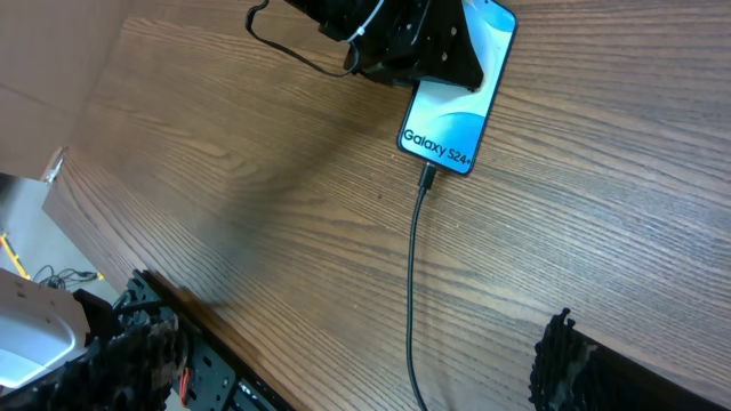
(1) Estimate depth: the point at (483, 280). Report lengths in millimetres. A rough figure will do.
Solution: 315 millimeters.
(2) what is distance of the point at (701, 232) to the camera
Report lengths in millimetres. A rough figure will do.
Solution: 253 millimeters.
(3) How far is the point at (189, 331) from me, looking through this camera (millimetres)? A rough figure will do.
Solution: 436 millimeters.
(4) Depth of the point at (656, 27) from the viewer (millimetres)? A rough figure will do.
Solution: 291 millimeters.
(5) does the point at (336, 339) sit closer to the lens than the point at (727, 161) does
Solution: Nope.
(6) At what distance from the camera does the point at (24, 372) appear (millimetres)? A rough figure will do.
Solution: 290 millimeters.
